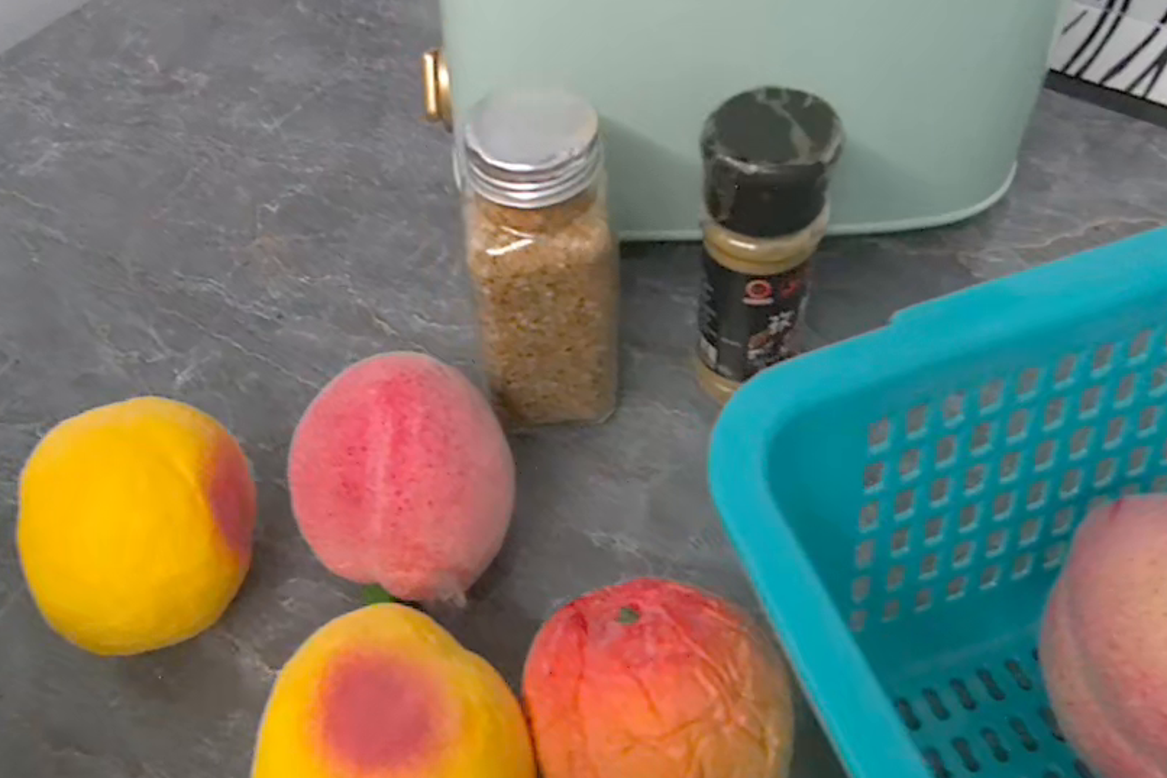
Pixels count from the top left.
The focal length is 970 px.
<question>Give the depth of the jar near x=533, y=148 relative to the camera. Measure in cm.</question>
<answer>It's about 28.9 cm away.</answer>
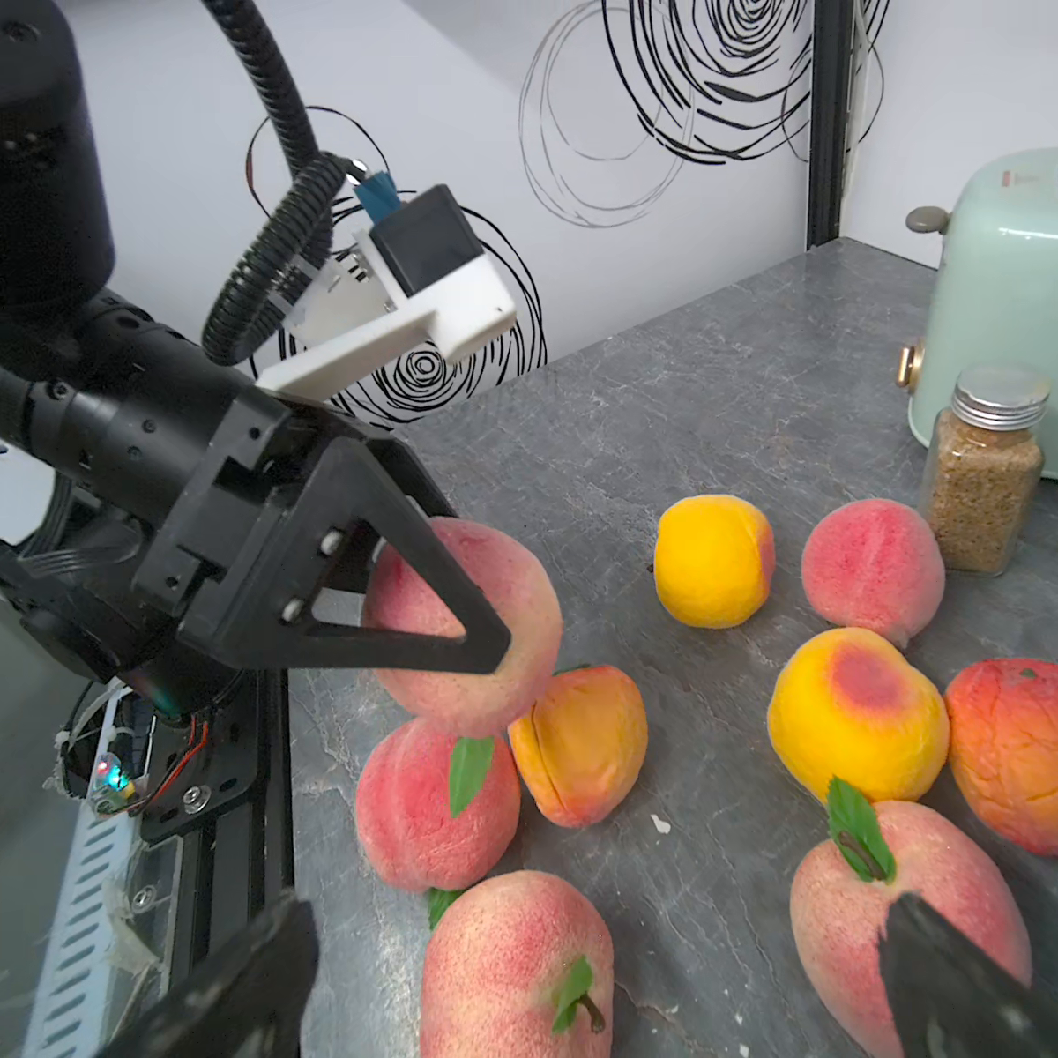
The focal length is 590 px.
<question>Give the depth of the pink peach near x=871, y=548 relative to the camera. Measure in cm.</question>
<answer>It's about 30.8 cm away.</answer>
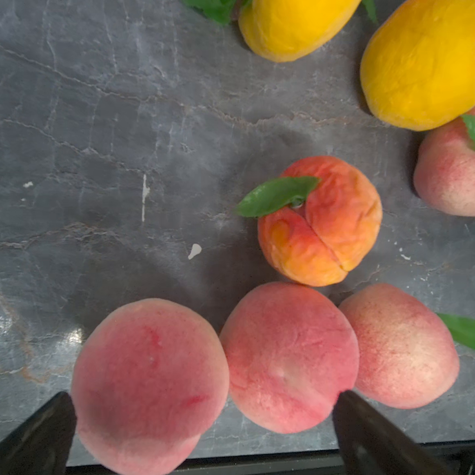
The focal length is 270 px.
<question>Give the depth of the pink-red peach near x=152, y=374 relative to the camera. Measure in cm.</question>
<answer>It's about 10.5 cm away.</answer>
